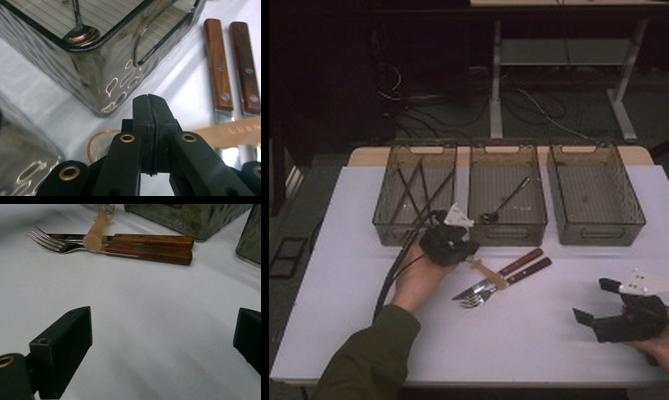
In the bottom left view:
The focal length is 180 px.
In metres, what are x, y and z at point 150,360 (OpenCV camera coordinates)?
(0.015, 0.042, 0.128)

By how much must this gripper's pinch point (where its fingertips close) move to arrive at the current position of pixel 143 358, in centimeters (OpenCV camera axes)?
(-0.8, 3.5, 1.9)

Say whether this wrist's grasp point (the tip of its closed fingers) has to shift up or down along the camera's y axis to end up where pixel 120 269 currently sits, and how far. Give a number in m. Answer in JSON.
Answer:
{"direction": "up", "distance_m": 0.042}

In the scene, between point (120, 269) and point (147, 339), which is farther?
point (120, 269)

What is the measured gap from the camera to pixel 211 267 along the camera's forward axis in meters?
0.178

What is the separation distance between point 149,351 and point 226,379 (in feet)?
0.180

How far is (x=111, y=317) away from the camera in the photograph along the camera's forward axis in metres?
0.158

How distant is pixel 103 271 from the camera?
198 mm

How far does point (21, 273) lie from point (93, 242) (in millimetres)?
91

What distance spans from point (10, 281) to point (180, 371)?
204 millimetres

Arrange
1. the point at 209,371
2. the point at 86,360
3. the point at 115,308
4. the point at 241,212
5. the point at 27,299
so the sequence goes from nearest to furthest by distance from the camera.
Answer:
the point at 209,371, the point at 86,360, the point at 115,308, the point at 27,299, the point at 241,212

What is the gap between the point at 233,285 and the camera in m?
0.160

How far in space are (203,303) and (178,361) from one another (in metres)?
0.058

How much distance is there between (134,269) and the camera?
7.60 inches

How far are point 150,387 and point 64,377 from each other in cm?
6.8

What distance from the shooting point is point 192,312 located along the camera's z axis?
5.81 inches

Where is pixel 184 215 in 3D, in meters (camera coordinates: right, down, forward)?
(0.063, -0.101, 0.202)

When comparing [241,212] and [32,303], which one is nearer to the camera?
[32,303]

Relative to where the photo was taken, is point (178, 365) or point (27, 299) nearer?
point (178, 365)

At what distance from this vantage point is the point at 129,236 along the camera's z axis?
21.7cm

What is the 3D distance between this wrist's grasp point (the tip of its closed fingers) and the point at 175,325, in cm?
3.9

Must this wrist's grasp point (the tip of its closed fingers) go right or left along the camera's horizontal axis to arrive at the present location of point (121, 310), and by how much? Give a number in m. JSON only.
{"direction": "left", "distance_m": 0.026}

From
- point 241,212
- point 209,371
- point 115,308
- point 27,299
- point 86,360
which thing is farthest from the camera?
point 241,212

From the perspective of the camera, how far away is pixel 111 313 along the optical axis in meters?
0.160

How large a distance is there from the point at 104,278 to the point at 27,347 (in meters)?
0.092

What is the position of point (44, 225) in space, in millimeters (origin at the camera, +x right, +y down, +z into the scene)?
(-135, -120, 290)

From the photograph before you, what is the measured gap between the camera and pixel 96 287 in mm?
185
